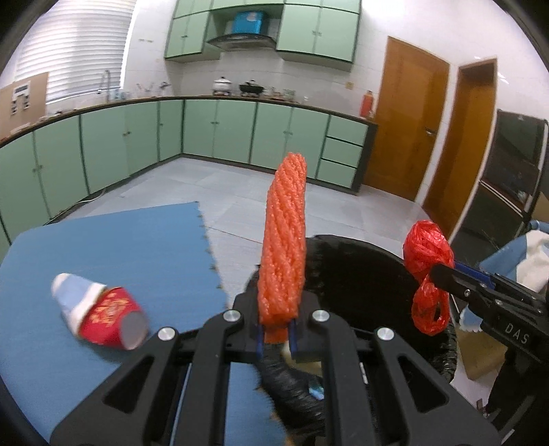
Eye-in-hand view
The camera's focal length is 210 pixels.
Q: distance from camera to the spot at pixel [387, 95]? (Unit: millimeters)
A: 1884 mm
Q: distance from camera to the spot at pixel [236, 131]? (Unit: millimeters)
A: 2090 mm
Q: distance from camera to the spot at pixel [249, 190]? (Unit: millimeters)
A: 1779 mm
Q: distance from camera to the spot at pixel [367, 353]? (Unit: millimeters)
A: 62 mm
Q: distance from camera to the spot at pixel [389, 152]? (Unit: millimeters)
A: 2216 mm
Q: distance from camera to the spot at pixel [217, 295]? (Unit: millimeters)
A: 258 mm
